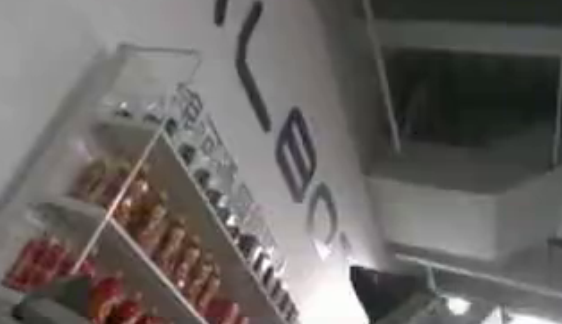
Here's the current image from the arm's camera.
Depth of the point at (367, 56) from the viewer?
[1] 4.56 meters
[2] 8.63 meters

1

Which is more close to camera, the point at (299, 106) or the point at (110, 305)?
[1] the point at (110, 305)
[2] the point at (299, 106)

1

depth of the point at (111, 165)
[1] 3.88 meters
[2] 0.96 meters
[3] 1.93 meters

3

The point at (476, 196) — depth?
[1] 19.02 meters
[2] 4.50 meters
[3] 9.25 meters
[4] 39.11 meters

2

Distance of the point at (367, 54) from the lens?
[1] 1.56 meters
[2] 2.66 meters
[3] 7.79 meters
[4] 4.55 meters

4

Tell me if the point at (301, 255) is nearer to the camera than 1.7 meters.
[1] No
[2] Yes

1

